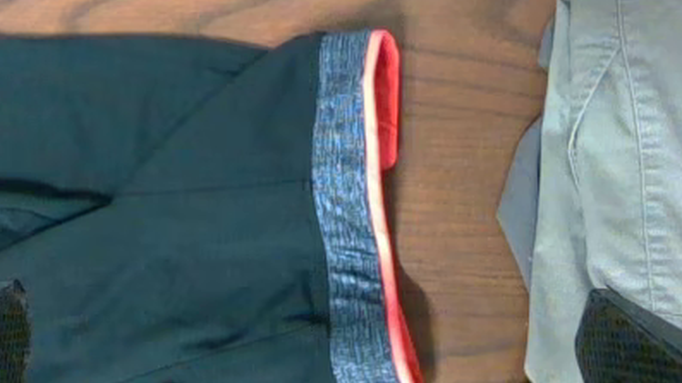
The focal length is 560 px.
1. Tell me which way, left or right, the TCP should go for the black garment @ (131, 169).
left
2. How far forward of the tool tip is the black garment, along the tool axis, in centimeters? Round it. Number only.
30
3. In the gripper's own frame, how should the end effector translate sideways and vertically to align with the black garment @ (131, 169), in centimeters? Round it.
14 to the left, then 14 down
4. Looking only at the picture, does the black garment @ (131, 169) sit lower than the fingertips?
no
